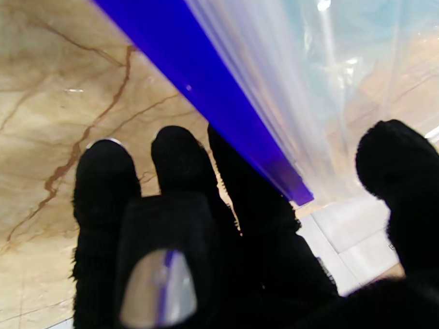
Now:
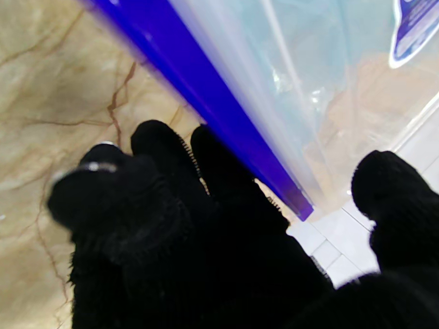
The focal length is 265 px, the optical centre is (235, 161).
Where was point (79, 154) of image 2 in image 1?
[75, 83]
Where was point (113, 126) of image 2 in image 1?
[124, 69]
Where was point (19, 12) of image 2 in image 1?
out of view
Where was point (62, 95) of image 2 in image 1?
[87, 12]
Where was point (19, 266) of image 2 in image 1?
out of view
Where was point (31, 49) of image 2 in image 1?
out of view
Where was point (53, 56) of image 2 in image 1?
out of view
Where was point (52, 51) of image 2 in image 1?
out of view
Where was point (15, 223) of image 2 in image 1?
out of view
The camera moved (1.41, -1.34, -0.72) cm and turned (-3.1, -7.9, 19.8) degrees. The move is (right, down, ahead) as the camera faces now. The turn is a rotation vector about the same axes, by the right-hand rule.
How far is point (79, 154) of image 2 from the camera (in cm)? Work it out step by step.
In image 1: (75, 83)
Lens distortion: small
Corrected for the turn = (75, 83) rotated by (3.1, 7.9, -19.8) degrees = (102, 123)
Parallax in y = 123 - 154 = -31 px
Pixels from centre = 123 - 161 = -38 px
Depth = (focal length * move down - pixels from centre * move ahead) / parallax = (265 * (-1.34) - (-38) * (-0.72)) / (-31) = (-355.1 - 27.36) / (-31) = -382.46 / (-31) = 12.3 cm
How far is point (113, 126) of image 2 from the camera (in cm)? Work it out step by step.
In image 1: (124, 69)
Lens distortion: small
Corrected for the turn = (124, 69) rotated by (3.1, 7.9, -19.8) degrees = (137, 94)
Parallax in y = 94 - 126 = -32 px
Pixels from centre = 94 - 161 = -67 px
Depth = (focal length * move down - pixels from centre * move ahead) / parallax = (265 * (-1.34) - (-67) * (-0.72)) / (-32) = (-355.1 - 48.24) / (-32) = -403.34 / (-32) = 12.6 cm
